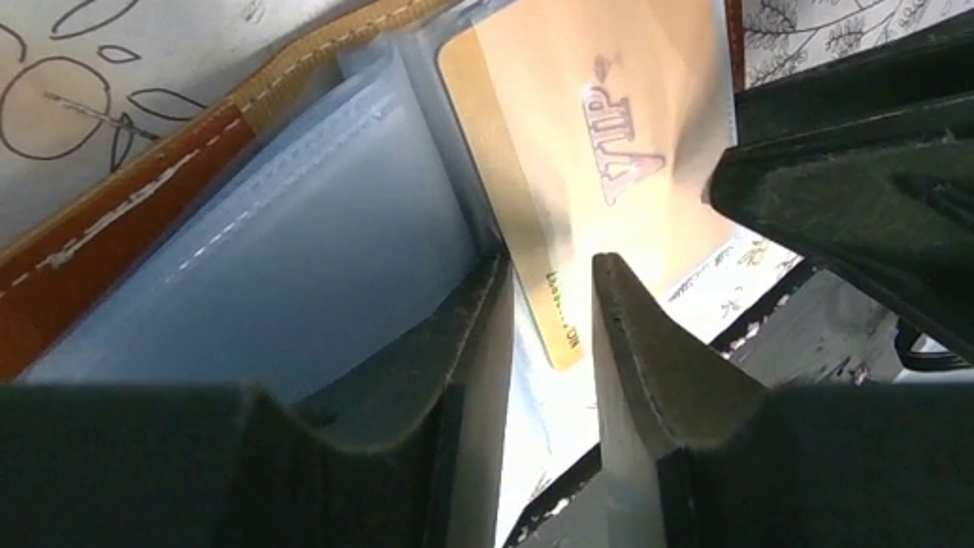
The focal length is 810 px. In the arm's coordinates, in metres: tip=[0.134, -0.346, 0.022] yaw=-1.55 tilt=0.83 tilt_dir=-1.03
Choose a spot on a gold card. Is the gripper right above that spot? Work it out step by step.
Gold card: at (586, 74)
Spot straight below the gripper: (551, 257)
Offset right in the picture: about 0.008 m
Offset up in the picture: about 0.034 m
Picture right, in the arm's axes = (cos(yaw), sin(yaw)) = (cos(-1.55), sin(-1.55)) = (0.021, -1.000)
Picture up, in the arm's axes = (-sin(yaw), cos(yaw)) = (1.000, 0.021)
Move = offset right * picture right + offset up * picture up = 0.008 * (0.021, -1.000) + 0.034 * (1.000, 0.021) = (0.034, -0.007) m
New position = tip + move = (0.134, -0.346) + (0.034, -0.007) = (0.168, -0.353) m
Distance to move = sqrt(0.034^2 + (-0.007)^2) = 0.035 m
Lined up (within 0.02 m)? 0.035 >= 0.02, so no
